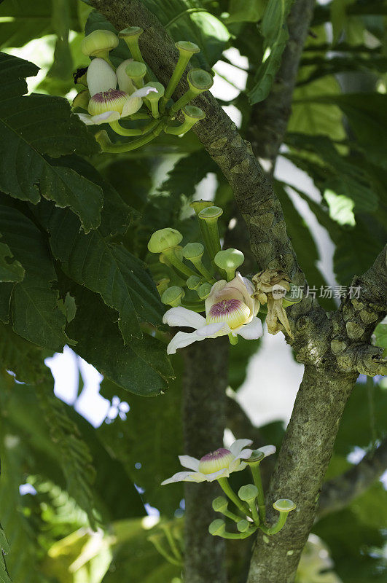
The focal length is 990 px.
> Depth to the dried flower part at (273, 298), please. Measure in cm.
60.5cm
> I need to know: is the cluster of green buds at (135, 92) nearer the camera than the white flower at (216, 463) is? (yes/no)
Yes
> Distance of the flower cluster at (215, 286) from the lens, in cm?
60.7cm
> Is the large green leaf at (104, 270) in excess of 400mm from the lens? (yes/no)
Yes
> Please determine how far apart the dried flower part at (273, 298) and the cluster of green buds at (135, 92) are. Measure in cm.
14.8cm
